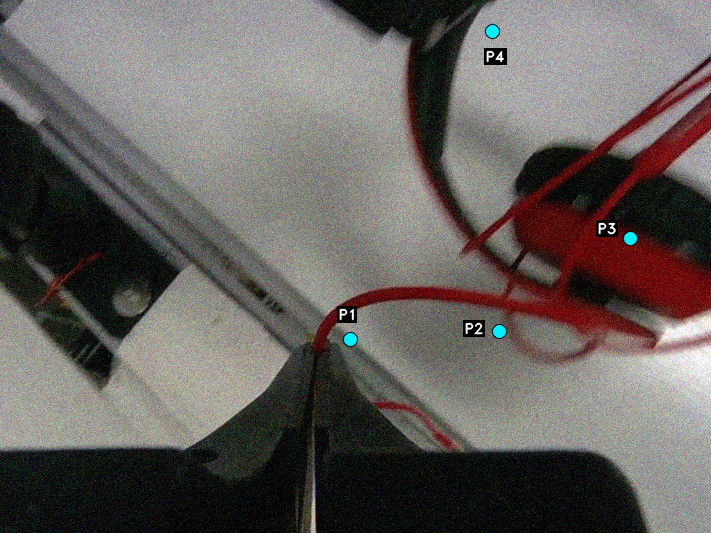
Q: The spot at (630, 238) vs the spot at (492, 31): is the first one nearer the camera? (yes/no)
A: yes
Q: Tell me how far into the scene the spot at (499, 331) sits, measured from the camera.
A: ~340 millimetres
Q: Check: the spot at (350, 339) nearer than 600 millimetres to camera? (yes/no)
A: yes
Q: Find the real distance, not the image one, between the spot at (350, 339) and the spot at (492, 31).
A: ~244 millimetres
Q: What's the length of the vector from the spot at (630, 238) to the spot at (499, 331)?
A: ~161 millimetres
